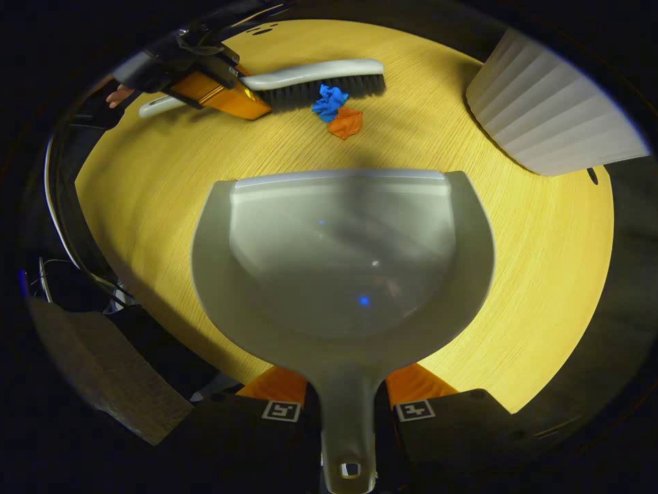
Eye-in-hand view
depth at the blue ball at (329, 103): 7 in
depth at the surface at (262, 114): 8 in
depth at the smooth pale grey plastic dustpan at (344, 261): 6 in
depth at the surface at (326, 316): 6 in
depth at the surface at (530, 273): 7 in
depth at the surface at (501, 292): 7 in
